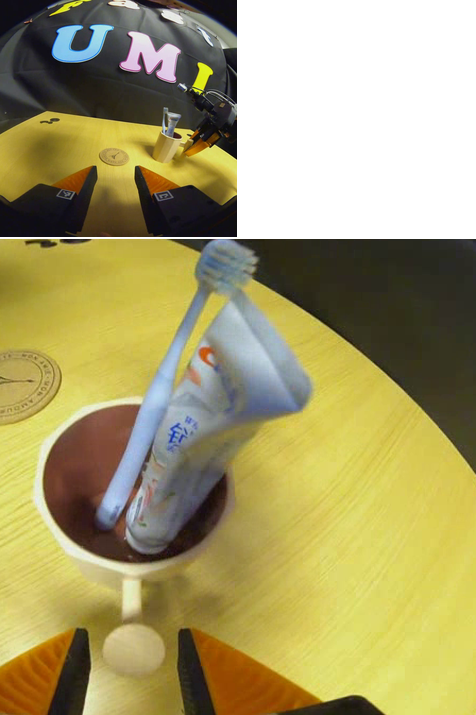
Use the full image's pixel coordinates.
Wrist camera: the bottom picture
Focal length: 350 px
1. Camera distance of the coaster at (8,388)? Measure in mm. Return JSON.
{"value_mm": 230}
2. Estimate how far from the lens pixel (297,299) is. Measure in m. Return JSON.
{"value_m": 0.382}
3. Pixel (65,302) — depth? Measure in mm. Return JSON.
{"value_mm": 302}
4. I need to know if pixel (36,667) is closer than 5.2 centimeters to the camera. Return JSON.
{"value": false}
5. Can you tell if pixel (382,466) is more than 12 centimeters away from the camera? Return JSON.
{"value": true}
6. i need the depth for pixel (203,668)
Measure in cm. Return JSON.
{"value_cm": 10.4}
